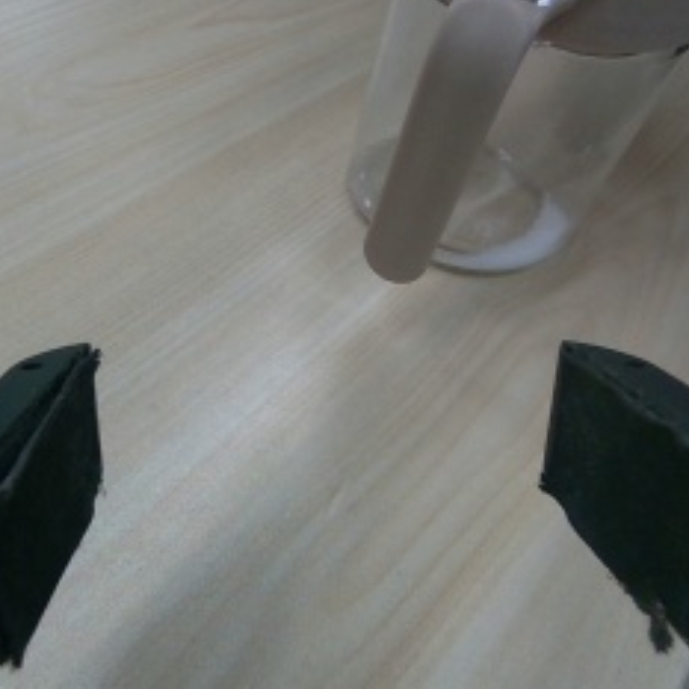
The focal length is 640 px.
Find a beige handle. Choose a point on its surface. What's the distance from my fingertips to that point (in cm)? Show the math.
Where the fingertips would meet: pixel (330, 377), depth ≈ 11.4 cm
Beige handle: pixel (495, 19), depth ≈ 12.3 cm
Ahead = object depth - fingertip depth = 12.3 - 11.4 = 0.9 cm
Right of the fingertips ≈ 3.3 cm
Down from the fingertips ≈ -6.8 cm
Total distance = sqrt(ahead^2 + right^2 + down^2) = sqrt(0.9^2 + 3.3^2 + (-6.8)^2) = 7.6 cm
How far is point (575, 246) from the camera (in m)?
0.22
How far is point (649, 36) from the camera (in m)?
0.14
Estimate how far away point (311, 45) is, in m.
0.28
